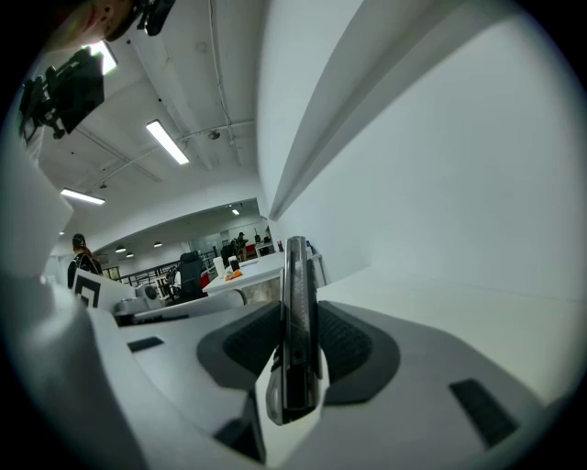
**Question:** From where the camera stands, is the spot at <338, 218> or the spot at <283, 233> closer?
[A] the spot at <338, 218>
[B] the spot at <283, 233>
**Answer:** A

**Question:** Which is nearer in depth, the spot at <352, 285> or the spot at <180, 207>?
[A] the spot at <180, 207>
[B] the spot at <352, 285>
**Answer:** B

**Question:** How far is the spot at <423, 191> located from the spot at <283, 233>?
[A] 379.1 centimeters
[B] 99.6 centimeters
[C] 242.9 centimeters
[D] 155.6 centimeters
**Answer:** C

